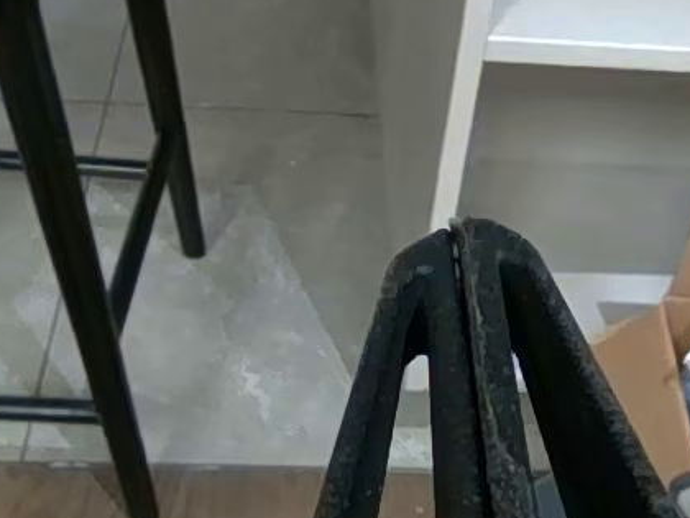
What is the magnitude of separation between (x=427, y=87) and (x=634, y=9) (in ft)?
0.620

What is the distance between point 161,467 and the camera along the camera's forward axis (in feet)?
3.367

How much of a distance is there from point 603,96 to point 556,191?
0.117 meters

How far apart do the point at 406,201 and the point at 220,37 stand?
0.701m

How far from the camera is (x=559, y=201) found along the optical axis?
118.4 centimetres

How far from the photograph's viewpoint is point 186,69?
5.130ft

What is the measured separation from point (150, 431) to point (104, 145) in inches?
19.25

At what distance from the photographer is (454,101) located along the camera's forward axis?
779mm

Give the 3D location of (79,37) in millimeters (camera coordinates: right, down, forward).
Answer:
(-390, -326, 1609)

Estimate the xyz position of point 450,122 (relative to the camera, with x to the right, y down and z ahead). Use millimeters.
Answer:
(80, -99, 791)

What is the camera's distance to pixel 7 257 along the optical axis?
4.056ft

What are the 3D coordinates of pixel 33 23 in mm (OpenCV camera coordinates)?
(-202, -153, 711)

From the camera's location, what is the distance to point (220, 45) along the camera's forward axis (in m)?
1.616

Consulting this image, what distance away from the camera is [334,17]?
1699 mm

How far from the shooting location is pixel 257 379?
1.118 meters

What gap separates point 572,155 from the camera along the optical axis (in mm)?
1225
